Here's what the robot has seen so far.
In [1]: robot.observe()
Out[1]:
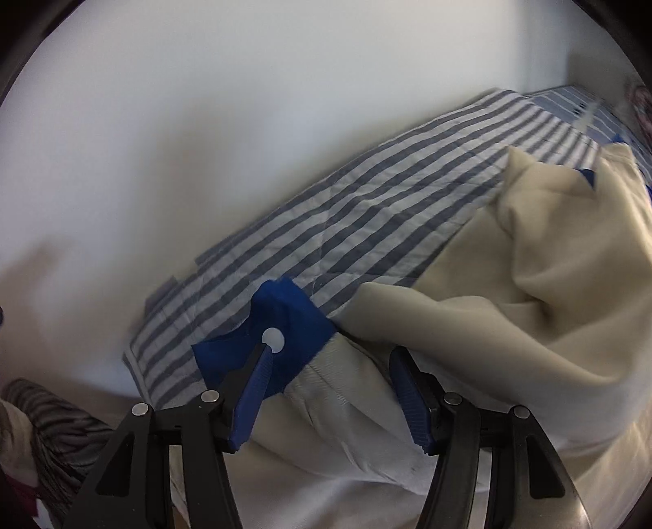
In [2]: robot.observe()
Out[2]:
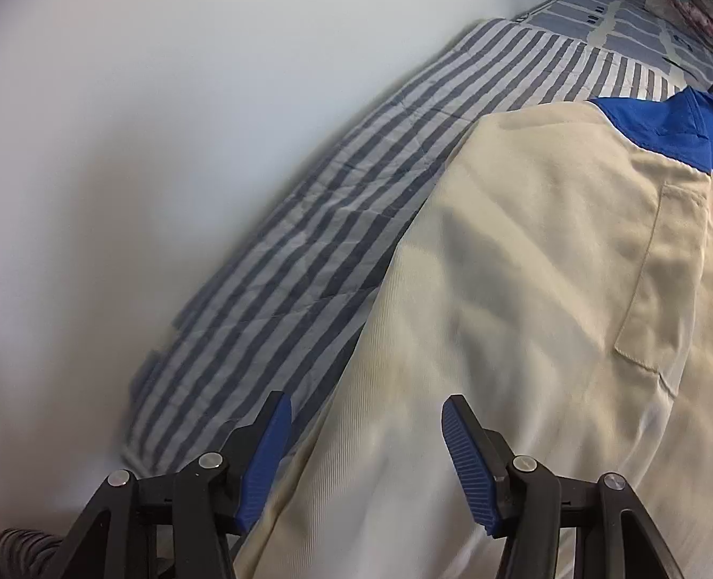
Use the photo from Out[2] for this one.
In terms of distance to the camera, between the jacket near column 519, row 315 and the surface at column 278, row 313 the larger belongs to the surface at column 278, row 313.
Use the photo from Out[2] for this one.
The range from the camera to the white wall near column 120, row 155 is 5.4 inches.
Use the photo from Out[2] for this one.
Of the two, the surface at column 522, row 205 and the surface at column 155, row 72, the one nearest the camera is the surface at column 155, row 72.
